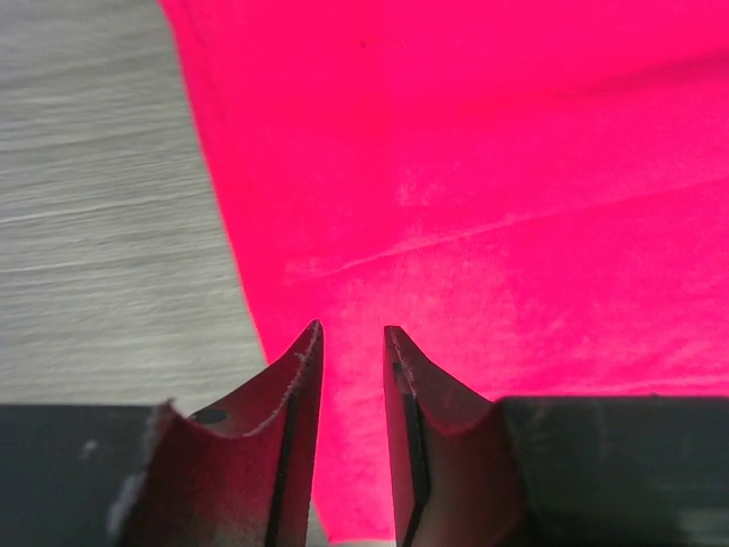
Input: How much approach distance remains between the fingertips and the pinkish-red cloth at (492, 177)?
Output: Approx. 2.7 in
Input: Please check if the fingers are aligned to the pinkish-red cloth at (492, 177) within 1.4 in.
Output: No
